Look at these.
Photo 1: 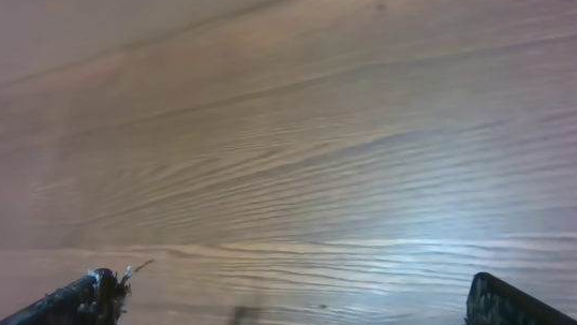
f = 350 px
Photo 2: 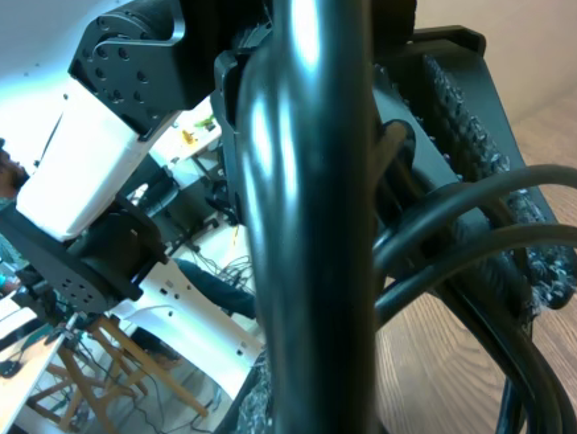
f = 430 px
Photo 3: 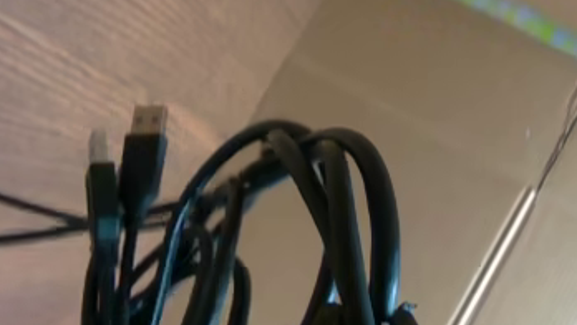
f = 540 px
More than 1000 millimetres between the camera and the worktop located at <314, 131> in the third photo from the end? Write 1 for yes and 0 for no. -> 0
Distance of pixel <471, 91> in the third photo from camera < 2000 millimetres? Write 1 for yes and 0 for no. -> 1
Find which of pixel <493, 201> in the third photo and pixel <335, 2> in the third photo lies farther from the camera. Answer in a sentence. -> The farther one is pixel <335, 2> in the third photo.
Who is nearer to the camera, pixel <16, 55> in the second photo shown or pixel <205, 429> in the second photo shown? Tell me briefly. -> Looks like pixel <205, 429> in the second photo shown.
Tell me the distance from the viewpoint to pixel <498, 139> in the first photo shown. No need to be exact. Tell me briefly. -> Around 351 millimetres.
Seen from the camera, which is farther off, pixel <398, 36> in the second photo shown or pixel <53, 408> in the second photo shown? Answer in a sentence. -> Pixel <53, 408> in the second photo shown is the farther one.
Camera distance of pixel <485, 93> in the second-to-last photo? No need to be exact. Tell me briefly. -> 123 millimetres, roughly.
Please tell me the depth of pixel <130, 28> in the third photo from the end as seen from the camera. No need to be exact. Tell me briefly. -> Looks like 626 millimetres.
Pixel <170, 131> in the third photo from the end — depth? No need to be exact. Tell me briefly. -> 551 millimetres or so.
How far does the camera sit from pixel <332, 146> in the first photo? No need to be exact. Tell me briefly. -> 426 millimetres or so.
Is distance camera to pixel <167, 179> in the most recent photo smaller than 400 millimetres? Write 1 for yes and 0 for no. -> 0
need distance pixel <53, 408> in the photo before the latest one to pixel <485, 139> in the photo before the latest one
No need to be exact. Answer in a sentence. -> I get 2849 millimetres.
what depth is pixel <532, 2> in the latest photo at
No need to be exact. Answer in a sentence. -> I'd say 719 millimetres.
